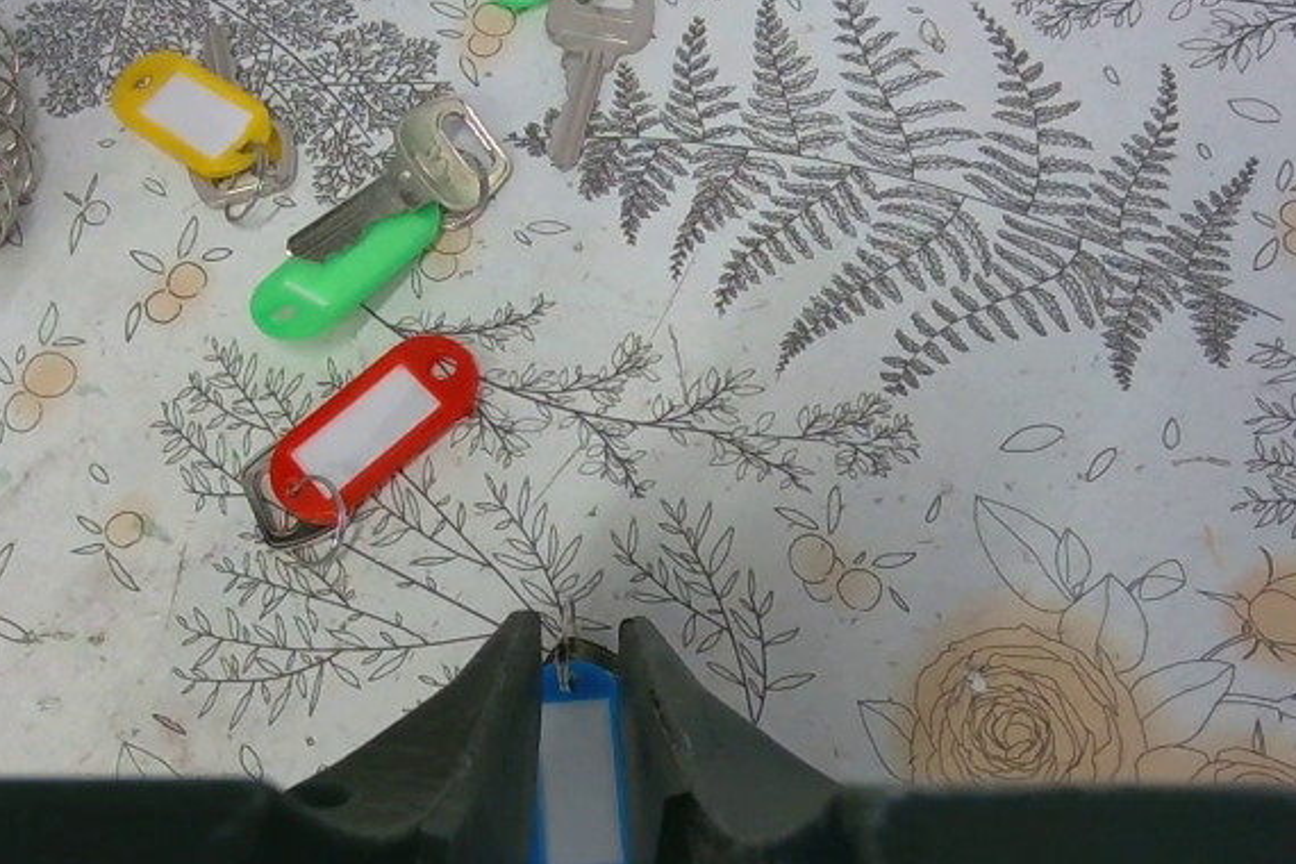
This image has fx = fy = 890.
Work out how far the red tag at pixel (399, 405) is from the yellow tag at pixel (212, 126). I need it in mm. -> 85 mm
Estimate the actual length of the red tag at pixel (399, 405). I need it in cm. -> 4.9 cm
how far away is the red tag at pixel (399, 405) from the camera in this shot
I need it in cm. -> 18.2 cm
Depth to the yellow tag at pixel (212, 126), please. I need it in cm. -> 20.3 cm
